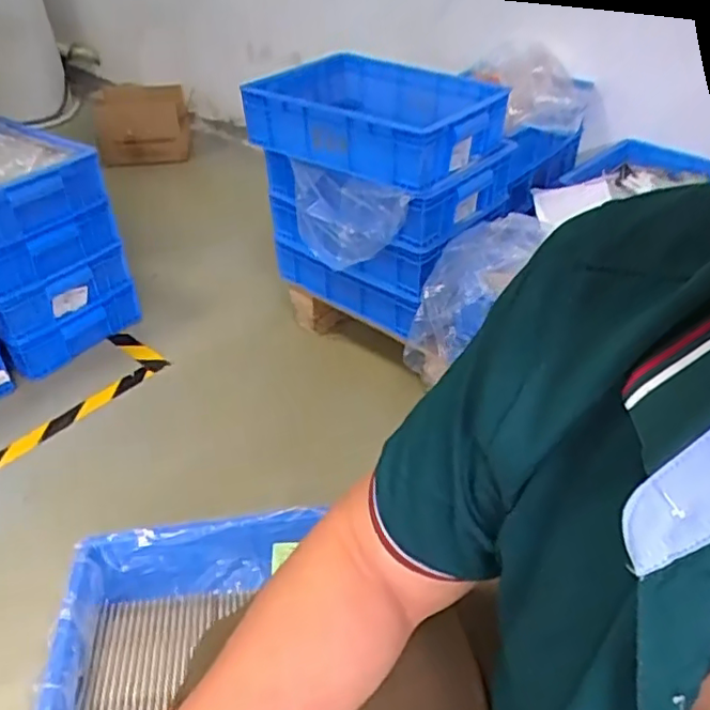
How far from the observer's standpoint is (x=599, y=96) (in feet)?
4.65

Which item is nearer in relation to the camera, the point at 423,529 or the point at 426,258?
the point at 423,529

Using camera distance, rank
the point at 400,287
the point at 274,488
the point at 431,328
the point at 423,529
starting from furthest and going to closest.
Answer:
the point at 274,488
the point at 400,287
the point at 431,328
the point at 423,529

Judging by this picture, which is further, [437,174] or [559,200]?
[559,200]

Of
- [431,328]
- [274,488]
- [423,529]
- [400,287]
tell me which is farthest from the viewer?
[274,488]

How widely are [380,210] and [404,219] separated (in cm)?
4.4

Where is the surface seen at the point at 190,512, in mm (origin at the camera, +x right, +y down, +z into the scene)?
(-358, 344, 1380)

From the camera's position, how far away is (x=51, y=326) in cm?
127.6

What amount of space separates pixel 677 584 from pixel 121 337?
1355 millimetres

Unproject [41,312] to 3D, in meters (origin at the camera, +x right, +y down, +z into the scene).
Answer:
(-0.619, -0.083, 1.247)

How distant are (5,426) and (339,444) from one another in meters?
0.71

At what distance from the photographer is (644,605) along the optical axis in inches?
7.73

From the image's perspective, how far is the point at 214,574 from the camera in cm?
96.4

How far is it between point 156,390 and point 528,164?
90.8 centimetres

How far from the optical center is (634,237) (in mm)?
238

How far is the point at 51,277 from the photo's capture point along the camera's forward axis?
123.9 centimetres

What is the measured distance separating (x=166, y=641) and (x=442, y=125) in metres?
0.87

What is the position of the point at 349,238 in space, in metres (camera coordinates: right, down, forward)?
(-0.010, -0.200, 1.091)

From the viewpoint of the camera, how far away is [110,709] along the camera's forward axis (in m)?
0.79

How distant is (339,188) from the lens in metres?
1.06

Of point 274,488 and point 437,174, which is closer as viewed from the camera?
point 437,174

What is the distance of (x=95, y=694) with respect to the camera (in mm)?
811

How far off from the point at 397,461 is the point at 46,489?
1013 mm
